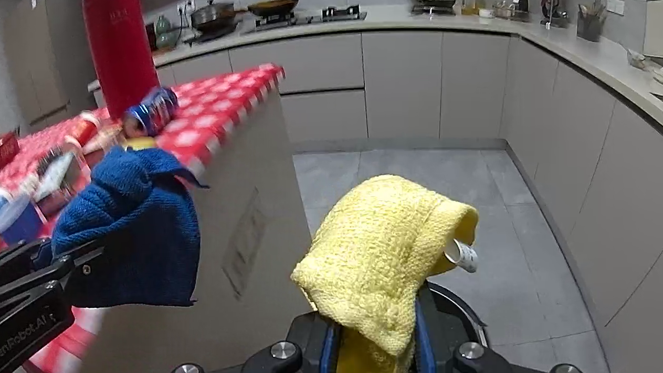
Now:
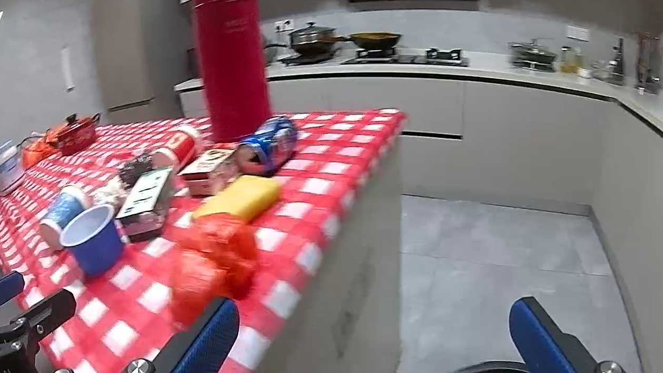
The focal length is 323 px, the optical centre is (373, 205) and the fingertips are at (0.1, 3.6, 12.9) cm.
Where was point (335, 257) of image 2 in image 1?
[208, 199]
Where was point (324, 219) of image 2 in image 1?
[188, 164]
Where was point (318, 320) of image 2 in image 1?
[204, 259]
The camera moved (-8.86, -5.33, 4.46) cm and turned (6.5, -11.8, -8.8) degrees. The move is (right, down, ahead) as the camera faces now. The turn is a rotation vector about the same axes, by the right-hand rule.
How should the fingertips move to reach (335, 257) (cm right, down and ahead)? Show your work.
In image 1: (208, 199)
Lens distortion: too large to triangulate
Estimated depth ≈ 37.7 cm
Right of the camera = (x − centre x) × depth / focal length = (335 − 373) × 37.7 / 323 = -4.4 cm
Down from the camera = (y − centre y) × depth / focal length = (257 − 205) × 37.7 / 323 = 6.1 cm
From the fingertips = (right, down, depth) − fingertips = (-4.4, 6.1, 37.7) − (0.1, 3.6, 12.9) = (-4.5, 2.5, 24.8) cm
Is that point where the fingertips would close? no
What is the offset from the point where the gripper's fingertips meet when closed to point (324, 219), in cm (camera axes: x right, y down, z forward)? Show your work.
In image 1: (188, 164)
Lens distortion: too large to triangulate
Estimated depth ≈ 34.2 cm
Right of the camera = (x − centre x) × depth / focal length = (324 − 373) × 34.2 / 323 = -5.2 cm
Down from the camera = (y − centre y) × depth / focal length = (219 − 205) × 34.2 / 323 = 1.5 cm
From the fingertips = (right, down, depth) − fingertips = (-5.2, 1.5, 34.2) − (0.1, 3.6, 12.9) = (-5.3, -2.1, 21.3) cm
Is that point where the fingertips would close? no
